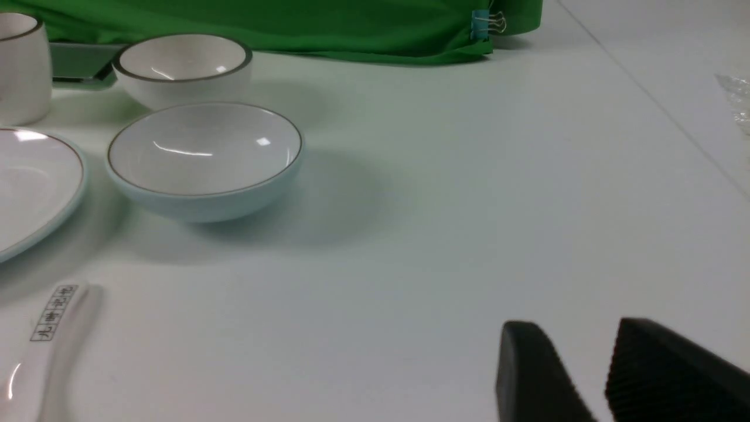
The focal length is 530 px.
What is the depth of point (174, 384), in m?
0.26
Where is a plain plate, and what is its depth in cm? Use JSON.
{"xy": [29, 187], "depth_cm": 37.2}
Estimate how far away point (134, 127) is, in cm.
38.7
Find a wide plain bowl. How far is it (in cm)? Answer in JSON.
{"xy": [205, 158], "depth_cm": 43.4}
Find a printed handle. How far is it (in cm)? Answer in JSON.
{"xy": [41, 346], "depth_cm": 26.8}
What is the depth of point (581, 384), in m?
0.27
